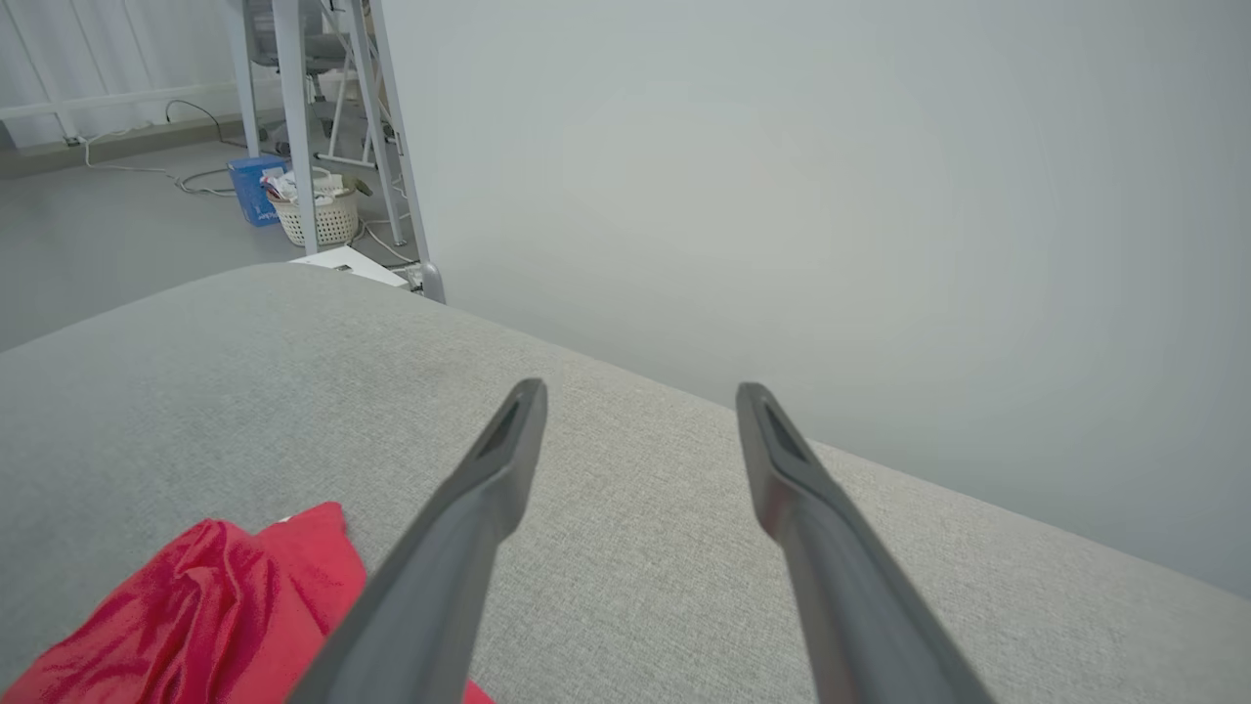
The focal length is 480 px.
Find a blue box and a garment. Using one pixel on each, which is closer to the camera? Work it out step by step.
Blue box: at (249, 167), depth ~ 157.8 cm
Garment: at (210, 629), depth ~ 18.4 cm
Comparison: 18.4 < 157.8
Closer to the camera: garment
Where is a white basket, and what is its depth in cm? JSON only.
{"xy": [336, 213], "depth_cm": 143.4}
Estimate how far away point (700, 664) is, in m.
0.228
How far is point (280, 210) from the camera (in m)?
1.492
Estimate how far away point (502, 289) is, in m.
0.785
